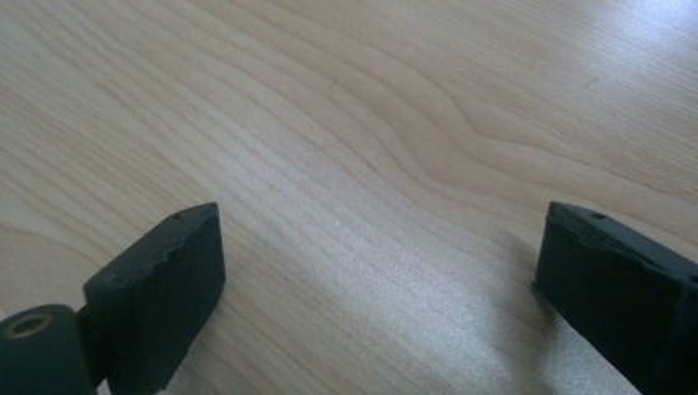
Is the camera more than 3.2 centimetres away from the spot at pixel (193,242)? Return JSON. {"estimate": true}
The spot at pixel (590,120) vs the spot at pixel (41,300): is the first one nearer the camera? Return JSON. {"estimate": false}
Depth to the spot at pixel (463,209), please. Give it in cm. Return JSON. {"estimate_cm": 10.9}
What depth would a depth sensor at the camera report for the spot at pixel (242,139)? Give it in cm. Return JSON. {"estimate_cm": 12.2}
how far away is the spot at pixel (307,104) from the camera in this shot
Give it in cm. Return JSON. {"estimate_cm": 12.8}
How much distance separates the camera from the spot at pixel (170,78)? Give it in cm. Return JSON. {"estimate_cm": 13.5}
